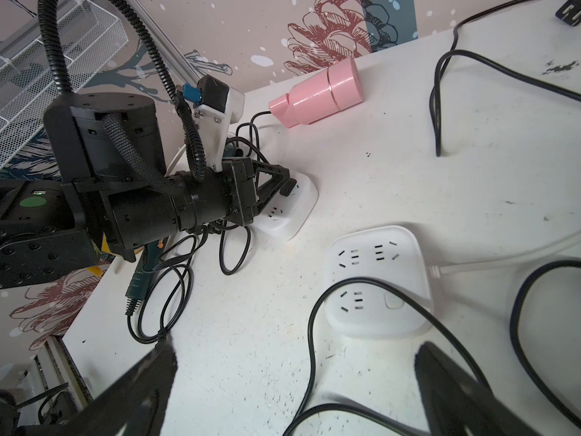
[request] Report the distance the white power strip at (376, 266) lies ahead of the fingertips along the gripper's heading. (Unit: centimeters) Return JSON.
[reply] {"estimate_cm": 13.2}
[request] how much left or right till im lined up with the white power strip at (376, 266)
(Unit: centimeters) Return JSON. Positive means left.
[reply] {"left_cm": -7.7}
